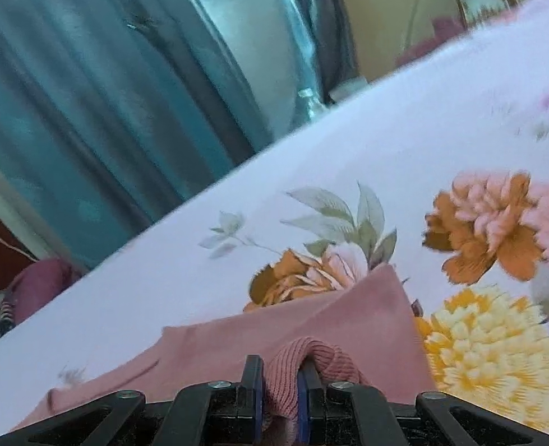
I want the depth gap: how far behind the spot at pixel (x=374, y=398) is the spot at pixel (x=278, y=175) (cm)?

37.3

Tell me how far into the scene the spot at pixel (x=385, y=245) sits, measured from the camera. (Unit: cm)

32.0

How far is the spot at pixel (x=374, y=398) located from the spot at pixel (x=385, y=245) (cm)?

24.1

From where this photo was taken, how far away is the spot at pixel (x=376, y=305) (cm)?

27.6

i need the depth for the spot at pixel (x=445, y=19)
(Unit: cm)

122.2

